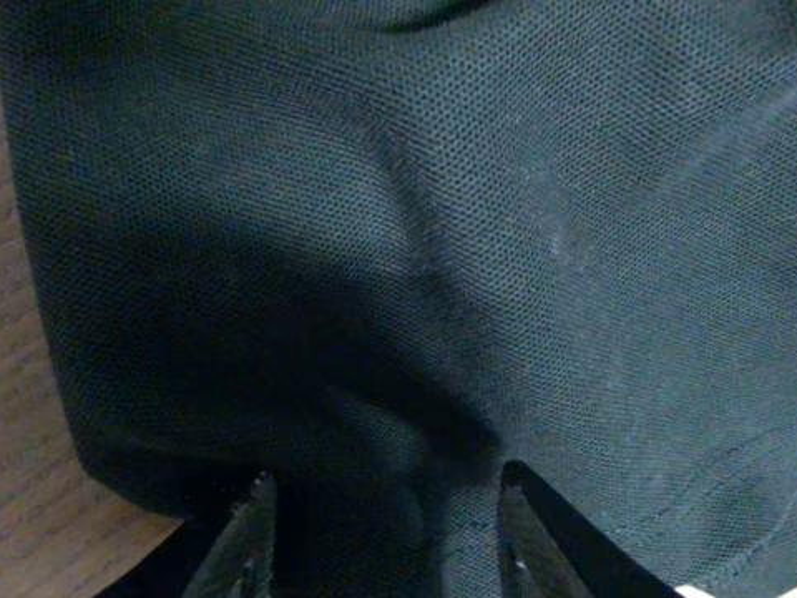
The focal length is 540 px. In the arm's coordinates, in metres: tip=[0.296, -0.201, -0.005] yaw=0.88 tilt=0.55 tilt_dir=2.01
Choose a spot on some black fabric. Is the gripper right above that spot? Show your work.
Black fabric: pixel (445, 238)
Where the gripper would land: (369, 490)
Offset right in the picture ≈ 0.008 m
Offset up in the picture ≈ 0.043 m
Picture right, in the arm's axes = (cos(yaw), sin(yaw)) = (cos(0.88), sin(0.88)) = (0.637, 0.771)
Picture up, in the arm's axes = (-sin(yaw), cos(yaw)) = (-0.771, 0.637)
Move = offset right × picture right + offset up × picture up = 0.008 × (0.637, 0.771) + 0.043 × (-0.771, 0.637) = (-0.028, 0.034) m
Goal = tip + move = (0.296, -0.201) + (-0.028, 0.034) = (0.268, -0.167) m
Length of the move = √((-0.028)² + 0.034²) = 0.044 m
Lined up (within 0.02 m)? 0.044 ≥ 0.02, so no
